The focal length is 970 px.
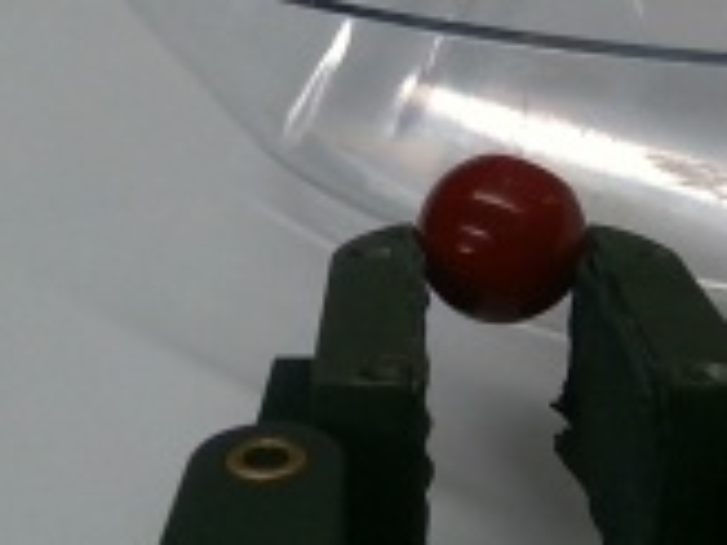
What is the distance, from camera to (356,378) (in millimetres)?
73

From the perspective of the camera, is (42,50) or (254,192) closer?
(254,192)

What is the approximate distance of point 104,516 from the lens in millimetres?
140

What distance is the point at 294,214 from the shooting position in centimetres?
15.6

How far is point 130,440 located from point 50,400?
1.7 centimetres

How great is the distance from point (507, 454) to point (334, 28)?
0.088 meters

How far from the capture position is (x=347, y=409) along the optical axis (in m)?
0.073

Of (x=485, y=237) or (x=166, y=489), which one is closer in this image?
(x=485, y=237)

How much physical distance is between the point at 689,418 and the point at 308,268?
87mm

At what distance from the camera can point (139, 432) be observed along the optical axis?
0.145m

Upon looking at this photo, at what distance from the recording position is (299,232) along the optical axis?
154mm

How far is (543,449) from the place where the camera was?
0.405 feet

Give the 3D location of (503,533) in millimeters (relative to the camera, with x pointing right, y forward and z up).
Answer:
(18, 120, -33)

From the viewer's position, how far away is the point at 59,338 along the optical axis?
15.9 cm

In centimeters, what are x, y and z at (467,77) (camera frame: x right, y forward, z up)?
(1.8, 15.9, 3.3)

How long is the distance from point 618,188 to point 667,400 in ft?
0.243

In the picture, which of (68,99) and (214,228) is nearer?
(214,228)

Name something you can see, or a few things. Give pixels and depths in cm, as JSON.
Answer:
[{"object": "shiny red ball", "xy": [498, 237], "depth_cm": 8.6}]
